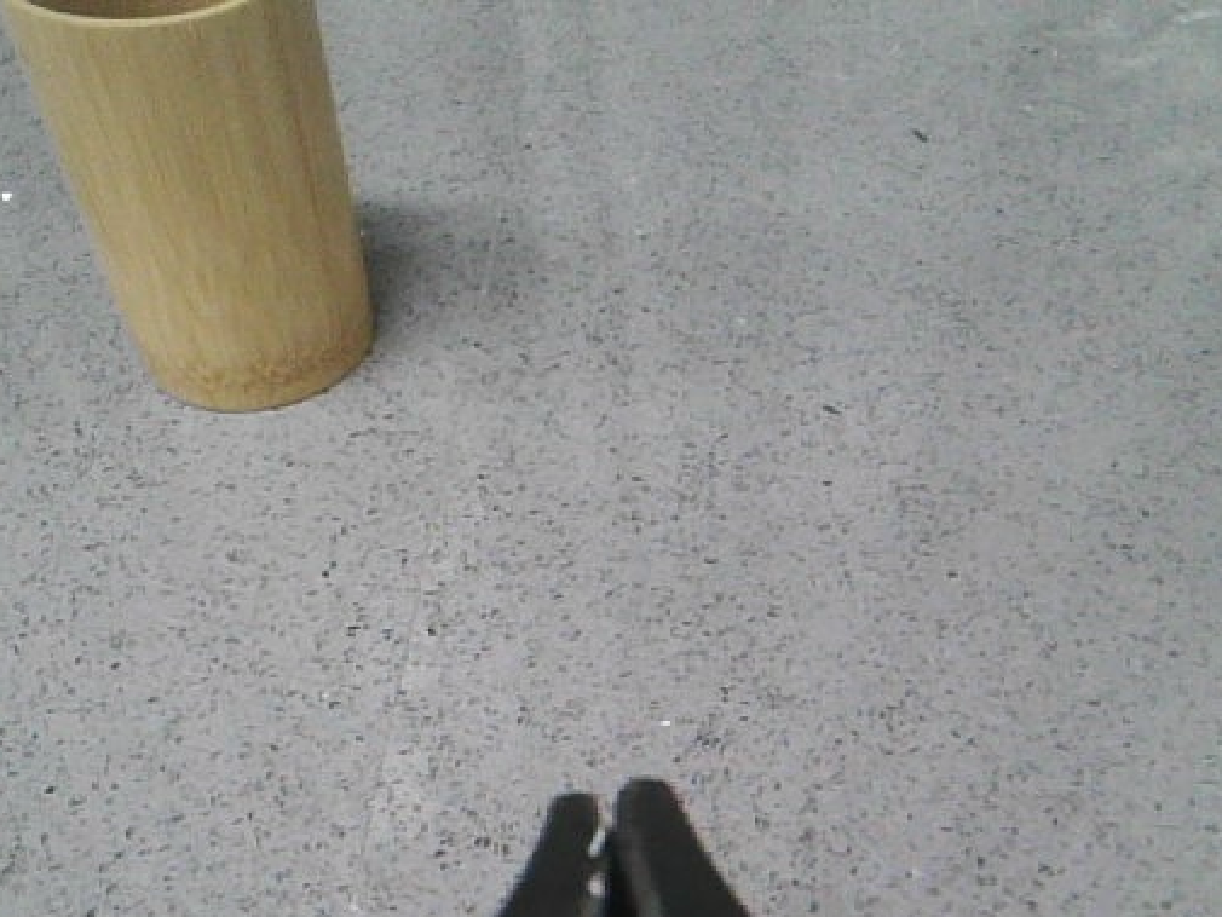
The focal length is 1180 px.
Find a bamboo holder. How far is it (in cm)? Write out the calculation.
Position in the image: (189, 119)
Edge pixels: (84, 214), (345, 162)
Apparent size = sqrt((345 - 84)^2 + (214 - 162)^2) = 266 px
Real size ≈ 7.4 cm
Depth = focal length * real size / apparent size = 1180 * 7.4 / 266 = 32.8 cm
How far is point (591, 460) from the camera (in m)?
0.370
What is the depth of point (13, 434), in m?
0.376
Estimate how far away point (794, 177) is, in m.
0.473
